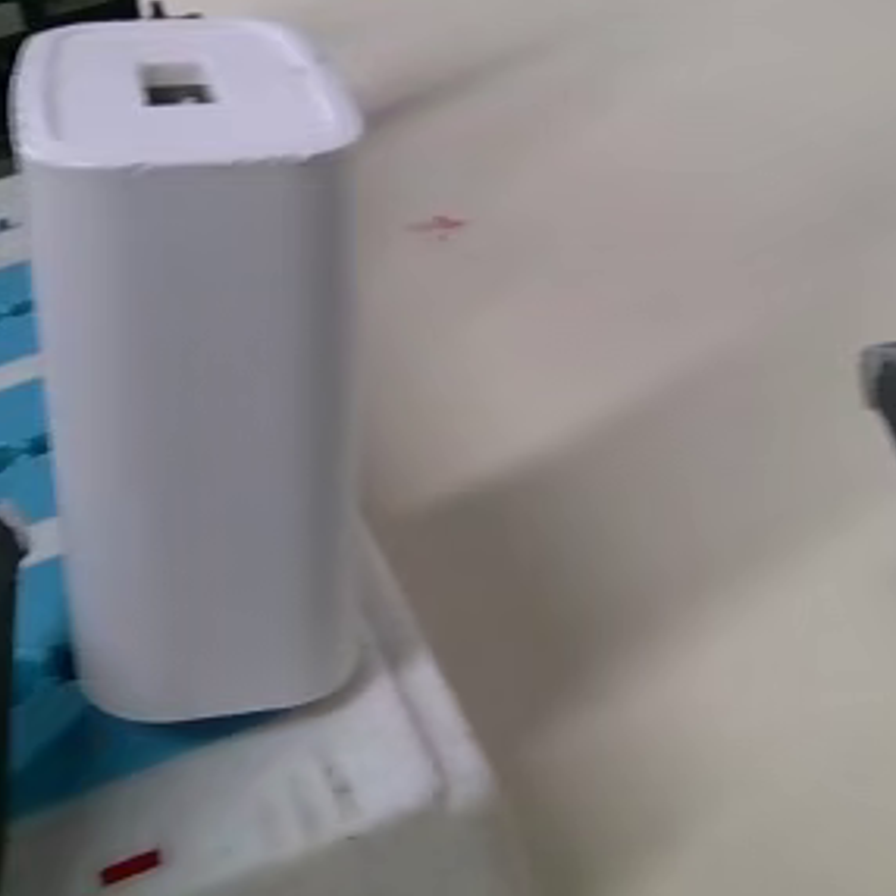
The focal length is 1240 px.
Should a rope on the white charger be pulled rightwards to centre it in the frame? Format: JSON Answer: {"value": "yes"}
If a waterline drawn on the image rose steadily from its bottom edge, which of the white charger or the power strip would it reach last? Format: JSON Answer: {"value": "the white charger"}
